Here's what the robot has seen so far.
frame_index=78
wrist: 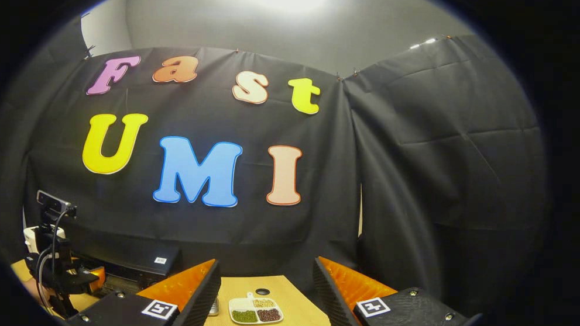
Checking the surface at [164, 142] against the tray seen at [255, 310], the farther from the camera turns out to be the surface at [164, 142].
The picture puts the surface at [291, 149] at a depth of 84.9 centimetres.
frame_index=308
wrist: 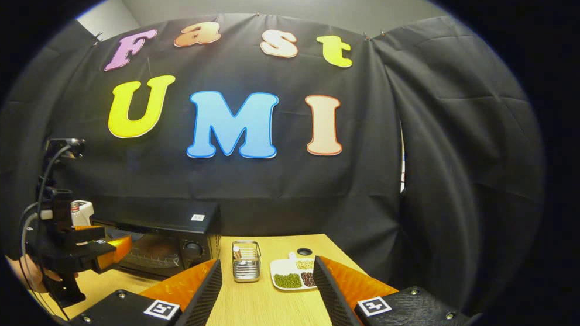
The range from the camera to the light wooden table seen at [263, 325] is 22.9 centimetres.
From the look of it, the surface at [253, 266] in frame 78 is 66.4 centimetres from the camera.
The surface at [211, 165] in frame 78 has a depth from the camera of 68.9 centimetres.
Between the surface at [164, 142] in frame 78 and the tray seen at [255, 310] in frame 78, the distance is 76.6 centimetres.
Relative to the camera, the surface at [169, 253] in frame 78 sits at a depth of 41.0 centimetres.
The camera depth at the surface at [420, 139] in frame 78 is 65.9 centimetres.
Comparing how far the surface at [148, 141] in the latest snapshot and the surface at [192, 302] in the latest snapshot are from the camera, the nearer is the surface at [192, 302] in the latest snapshot.
